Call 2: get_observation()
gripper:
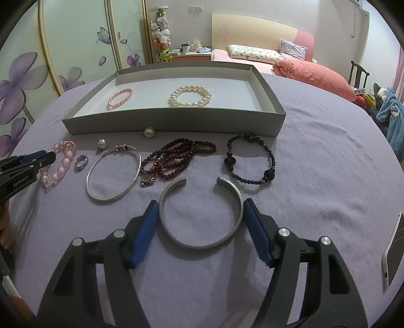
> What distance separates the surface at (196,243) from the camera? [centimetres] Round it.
The z-distance from the camera to the surface at (196,243) is 10 centimeters.
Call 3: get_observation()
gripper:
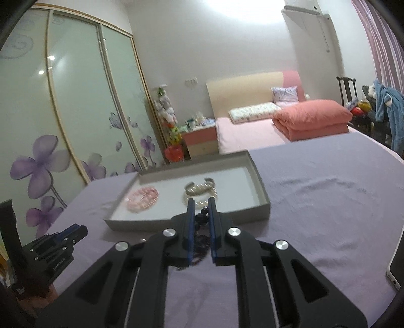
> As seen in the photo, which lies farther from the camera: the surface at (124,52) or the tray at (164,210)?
Between the surface at (124,52) and the tray at (164,210), the greater distance from the camera belongs to the surface at (124,52).
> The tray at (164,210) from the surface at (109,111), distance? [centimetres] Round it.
Straight-line distance, the tray at (164,210) to the surface at (109,111): 138 centimeters.
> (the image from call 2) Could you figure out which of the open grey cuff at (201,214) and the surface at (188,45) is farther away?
Between the open grey cuff at (201,214) and the surface at (188,45), the greater distance from the camera belongs to the surface at (188,45).
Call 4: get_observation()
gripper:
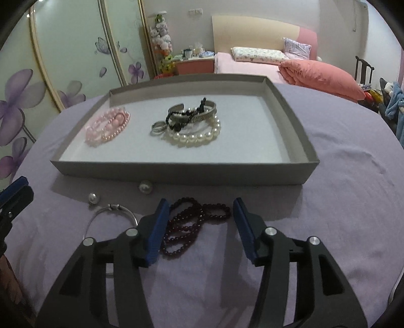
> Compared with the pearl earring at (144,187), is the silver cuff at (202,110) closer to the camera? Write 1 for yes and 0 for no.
0
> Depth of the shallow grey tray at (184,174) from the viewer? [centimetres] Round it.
From the lens, the shallow grey tray at (184,174) is about 12 centimeters away.
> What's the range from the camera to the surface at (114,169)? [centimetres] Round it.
Looking through the camera, the surface at (114,169) is about 13 centimeters away.
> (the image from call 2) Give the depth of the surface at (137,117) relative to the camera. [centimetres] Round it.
Looking through the camera, the surface at (137,117) is about 16 centimeters away.
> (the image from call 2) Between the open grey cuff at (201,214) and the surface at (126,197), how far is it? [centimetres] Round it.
The distance separating the surface at (126,197) and the open grey cuff at (201,214) is roughly 7 centimeters.
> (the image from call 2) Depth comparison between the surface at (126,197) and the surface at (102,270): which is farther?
Depth comparison of the surface at (126,197) and the surface at (102,270): the farther is the surface at (126,197).
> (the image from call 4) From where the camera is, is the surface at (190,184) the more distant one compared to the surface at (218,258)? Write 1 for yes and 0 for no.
1
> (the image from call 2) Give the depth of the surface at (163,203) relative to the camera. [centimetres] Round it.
Looking through the camera, the surface at (163,203) is about 12 centimeters away.
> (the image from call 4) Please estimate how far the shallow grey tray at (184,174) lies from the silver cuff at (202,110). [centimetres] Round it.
The Euclidean distance from the shallow grey tray at (184,174) to the silver cuff at (202,110) measures 10 centimeters.
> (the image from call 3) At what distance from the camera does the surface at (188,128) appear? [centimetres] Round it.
The z-distance from the camera to the surface at (188,128) is 209 centimeters.
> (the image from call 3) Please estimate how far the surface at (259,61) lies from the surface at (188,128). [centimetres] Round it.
The 3D distance between the surface at (259,61) and the surface at (188,128) comes to 143 centimeters.
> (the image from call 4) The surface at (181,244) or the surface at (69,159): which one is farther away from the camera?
Seen from the camera, of the surface at (181,244) and the surface at (69,159) the further one is the surface at (69,159).
